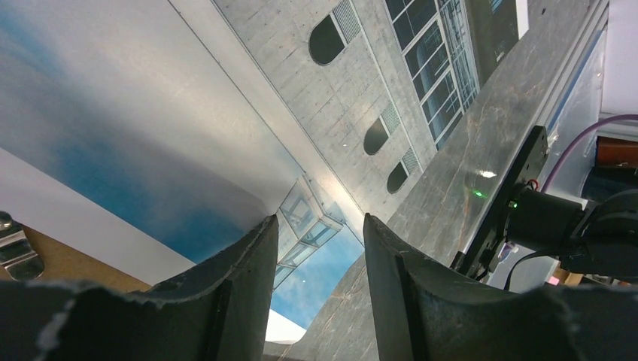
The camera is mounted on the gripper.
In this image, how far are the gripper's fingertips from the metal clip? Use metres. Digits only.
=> 0.103
